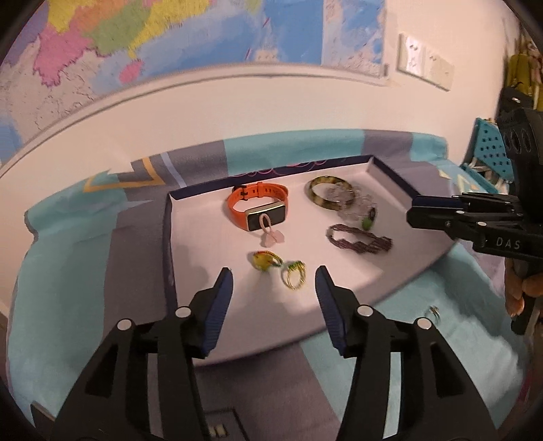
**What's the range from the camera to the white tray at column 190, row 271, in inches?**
Depth: 7.0 inches.

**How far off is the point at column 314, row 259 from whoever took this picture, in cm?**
About 19.1 centimetres from the camera.

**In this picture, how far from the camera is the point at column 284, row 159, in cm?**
Approximately 31.9 centimetres.

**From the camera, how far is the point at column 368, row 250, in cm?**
About 19.7 centimetres from the camera.

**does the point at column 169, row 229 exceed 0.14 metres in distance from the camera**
Yes

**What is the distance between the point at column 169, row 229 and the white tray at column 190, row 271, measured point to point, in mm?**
They're about 46 millimetres apart.

